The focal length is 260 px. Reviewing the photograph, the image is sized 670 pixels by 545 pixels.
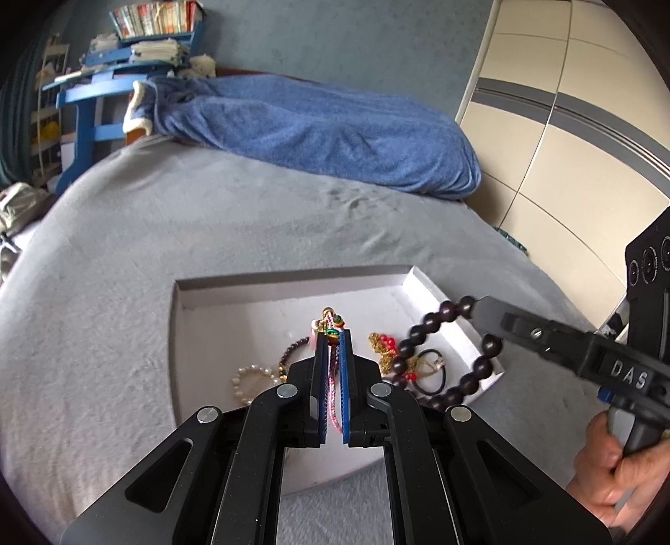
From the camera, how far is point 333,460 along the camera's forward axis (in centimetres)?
15.4

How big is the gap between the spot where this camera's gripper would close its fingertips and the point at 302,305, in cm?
14.8

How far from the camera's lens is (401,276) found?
1.122 feet

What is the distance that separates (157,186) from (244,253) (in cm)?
28.9

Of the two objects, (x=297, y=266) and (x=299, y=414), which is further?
(x=297, y=266)

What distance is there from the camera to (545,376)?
28.1cm

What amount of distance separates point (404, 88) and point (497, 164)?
0.820 meters

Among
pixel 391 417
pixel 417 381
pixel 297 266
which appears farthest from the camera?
pixel 297 266

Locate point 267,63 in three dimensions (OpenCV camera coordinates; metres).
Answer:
(-0.402, -1.272, 1.103)

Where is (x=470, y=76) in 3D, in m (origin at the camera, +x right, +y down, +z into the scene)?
(1.067, -1.588, 1.365)

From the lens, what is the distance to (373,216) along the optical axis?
564 millimetres

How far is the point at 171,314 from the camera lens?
174 millimetres

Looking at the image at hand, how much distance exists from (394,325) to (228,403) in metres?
0.196

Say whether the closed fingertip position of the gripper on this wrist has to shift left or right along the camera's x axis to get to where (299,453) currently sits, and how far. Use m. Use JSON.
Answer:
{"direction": "left", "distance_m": 0.025}

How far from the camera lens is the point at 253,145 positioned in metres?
0.728

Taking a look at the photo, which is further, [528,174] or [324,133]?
[528,174]

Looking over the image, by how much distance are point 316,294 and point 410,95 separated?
1.819 m

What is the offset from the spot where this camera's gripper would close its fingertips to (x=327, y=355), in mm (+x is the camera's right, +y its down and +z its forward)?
(-3, -2, -26)

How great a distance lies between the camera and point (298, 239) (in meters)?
0.391

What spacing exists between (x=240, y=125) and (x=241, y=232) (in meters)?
0.577

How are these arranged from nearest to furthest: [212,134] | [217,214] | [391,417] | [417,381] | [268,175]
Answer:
[391,417] < [417,381] < [217,214] < [268,175] < [212,134]

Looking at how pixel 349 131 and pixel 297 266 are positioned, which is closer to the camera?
pixel 297 266

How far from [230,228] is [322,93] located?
875mm

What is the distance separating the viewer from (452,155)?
2.806 ft

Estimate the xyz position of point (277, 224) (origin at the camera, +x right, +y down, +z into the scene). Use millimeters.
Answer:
(-95, -87, 409)

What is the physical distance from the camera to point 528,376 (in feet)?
0.898

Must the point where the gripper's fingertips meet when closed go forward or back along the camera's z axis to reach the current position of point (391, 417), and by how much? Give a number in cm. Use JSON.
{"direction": "back", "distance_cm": 6.3}
